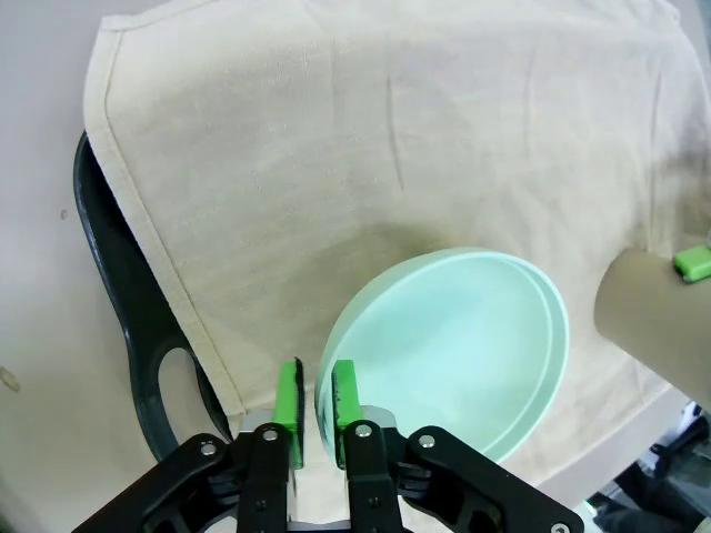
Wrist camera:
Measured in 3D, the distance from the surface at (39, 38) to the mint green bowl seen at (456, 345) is 24 cm.
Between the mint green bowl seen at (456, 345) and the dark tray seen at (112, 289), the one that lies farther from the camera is the mint green bowl.
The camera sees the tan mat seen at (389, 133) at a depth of 17 cm.
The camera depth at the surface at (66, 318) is 16 cm.
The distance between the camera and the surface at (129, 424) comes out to 18 cm.
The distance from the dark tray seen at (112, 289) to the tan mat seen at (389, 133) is 13 cm.
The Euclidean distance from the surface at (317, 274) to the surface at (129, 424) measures 13 cm.
